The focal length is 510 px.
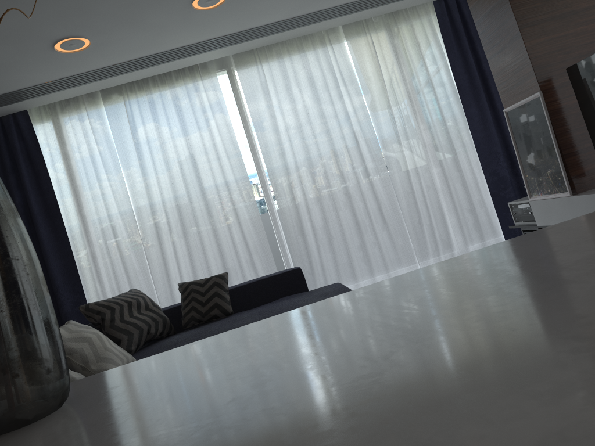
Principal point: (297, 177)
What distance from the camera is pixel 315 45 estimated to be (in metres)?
5.01

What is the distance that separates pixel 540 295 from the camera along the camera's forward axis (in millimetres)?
388

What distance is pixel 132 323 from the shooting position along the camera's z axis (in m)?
3.63

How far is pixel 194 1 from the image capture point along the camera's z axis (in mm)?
3613

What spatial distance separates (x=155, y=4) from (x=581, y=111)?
2.88 metres

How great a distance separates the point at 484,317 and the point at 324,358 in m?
0.12

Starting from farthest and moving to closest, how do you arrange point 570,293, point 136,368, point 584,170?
point 584,170 → point 136,368 → point 570,293

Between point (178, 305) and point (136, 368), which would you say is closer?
point (136, 368)

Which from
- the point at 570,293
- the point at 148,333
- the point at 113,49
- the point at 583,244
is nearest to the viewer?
the point at 570,293

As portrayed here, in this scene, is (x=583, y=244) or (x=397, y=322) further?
(x=583, y=244)

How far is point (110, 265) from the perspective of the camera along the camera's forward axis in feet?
15.3

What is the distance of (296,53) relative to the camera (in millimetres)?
5015

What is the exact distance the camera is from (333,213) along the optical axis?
4.85 metres

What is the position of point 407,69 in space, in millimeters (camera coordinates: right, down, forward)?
(1084, -1062, 5079)

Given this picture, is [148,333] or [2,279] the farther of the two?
[2,279]

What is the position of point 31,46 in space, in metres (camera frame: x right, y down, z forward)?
(-1.84, -0.90, 3.54)

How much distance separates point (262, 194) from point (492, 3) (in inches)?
102

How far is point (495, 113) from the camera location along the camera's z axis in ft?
16.7

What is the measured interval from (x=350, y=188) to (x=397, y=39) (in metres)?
1.57

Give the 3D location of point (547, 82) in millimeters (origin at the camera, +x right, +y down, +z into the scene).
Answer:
(1631, -618, 3355)

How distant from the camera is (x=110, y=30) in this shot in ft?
12.0

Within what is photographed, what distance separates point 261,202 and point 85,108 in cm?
186

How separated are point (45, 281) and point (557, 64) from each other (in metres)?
3.25
